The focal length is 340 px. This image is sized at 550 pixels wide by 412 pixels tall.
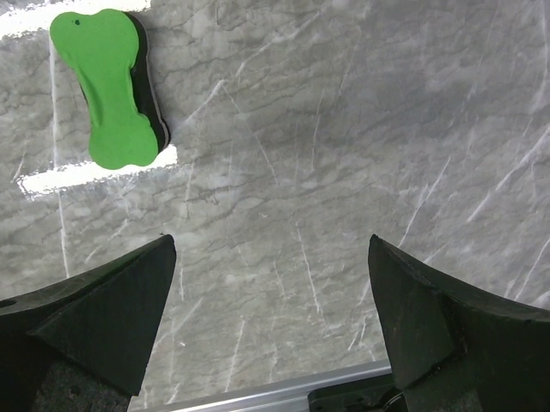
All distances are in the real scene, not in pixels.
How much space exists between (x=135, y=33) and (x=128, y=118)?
39 mm

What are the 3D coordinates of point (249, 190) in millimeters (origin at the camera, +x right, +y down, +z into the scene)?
(-20, -9, 214)

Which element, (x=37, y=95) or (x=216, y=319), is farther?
(x=216, y=319)

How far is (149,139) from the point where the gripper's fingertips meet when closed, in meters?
0.08

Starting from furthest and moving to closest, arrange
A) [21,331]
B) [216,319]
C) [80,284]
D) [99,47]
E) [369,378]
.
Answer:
1. [369,378]
2. [216,319]
3. [99,47]
4. [80,284]
5. [21,331]

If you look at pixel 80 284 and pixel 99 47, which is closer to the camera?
pixel 80 284

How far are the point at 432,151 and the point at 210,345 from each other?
225 mm

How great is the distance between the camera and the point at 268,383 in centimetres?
31.0

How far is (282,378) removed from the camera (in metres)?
0.31

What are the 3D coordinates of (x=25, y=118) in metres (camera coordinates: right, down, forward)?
(-0.137, -0.046, 0.179)

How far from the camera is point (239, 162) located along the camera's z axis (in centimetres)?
20.5

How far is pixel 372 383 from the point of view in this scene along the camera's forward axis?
319 millimetres

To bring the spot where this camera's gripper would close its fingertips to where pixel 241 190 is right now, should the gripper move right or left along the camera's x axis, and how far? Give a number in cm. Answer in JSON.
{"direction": "left", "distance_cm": 2.0}

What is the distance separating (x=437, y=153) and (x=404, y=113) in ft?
0.12

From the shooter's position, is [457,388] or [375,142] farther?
[375,142]

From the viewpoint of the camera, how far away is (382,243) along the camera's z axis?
132 millimetres

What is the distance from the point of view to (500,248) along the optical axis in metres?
0.26

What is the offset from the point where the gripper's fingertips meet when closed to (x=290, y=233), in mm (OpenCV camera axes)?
(11, 2, 84)

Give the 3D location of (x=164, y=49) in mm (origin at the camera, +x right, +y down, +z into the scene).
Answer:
(-60, -79, 171)

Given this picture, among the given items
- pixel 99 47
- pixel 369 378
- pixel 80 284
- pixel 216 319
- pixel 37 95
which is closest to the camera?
pixel 80 284

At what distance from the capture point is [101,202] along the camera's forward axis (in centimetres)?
20.7

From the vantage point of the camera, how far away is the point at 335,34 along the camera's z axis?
17.7 centimetres

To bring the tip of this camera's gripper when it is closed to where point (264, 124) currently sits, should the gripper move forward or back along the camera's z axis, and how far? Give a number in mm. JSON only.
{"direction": "forward", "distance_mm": 46}

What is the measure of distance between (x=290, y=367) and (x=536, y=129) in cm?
26.7

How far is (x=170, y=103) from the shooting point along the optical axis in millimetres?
184

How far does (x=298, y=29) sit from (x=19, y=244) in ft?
0.71

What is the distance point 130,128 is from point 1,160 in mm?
85
